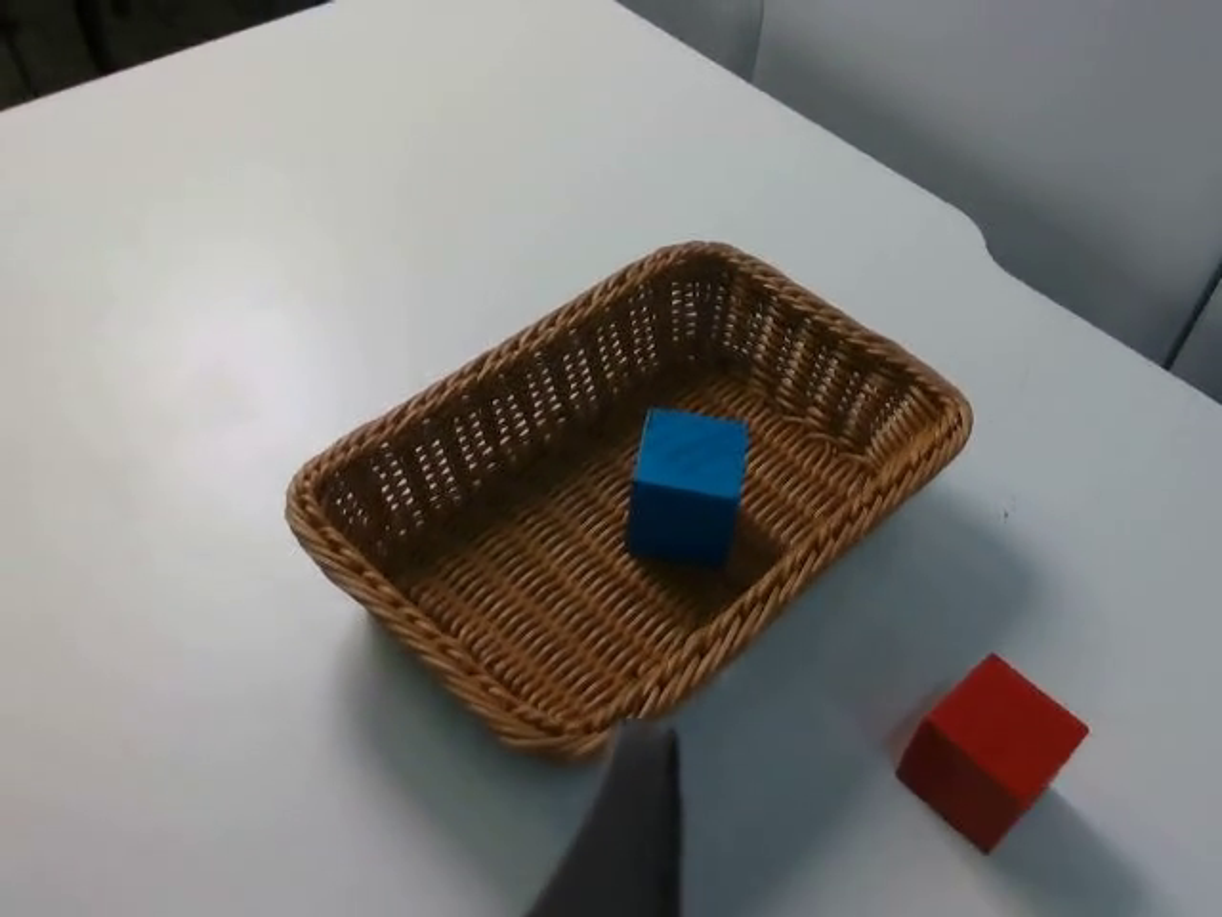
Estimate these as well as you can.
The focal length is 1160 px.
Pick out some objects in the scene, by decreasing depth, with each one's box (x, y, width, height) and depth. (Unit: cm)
- brown wicker basket: [286, 243, 686, 515]; 57.8 cm
- blue cube: [626, 409, 122, 156]; 52.9 cm
- red cube: [897, 655, 191, 197]; 46.4 cm

